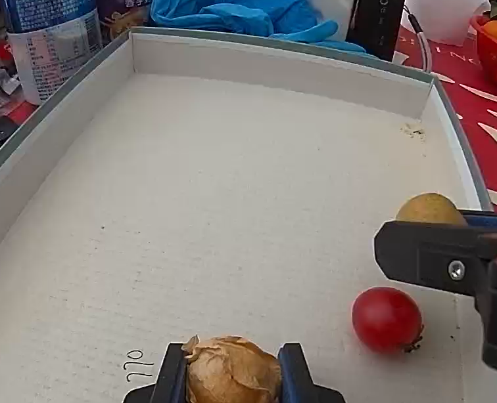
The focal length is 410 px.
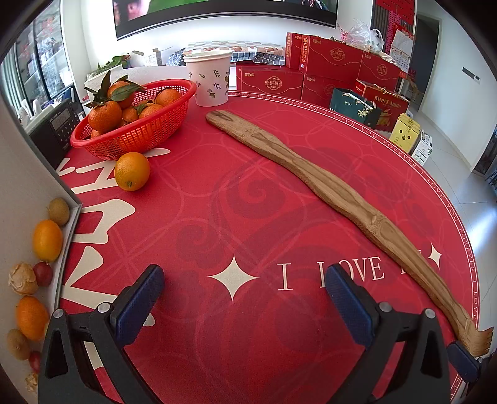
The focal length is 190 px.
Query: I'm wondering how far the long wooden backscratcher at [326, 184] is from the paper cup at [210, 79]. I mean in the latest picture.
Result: 208 mm
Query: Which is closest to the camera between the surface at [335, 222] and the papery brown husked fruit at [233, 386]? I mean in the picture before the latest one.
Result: the papery brown husked fruit at [233, 386]
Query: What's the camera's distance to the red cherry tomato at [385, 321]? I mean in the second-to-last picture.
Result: 119 mm
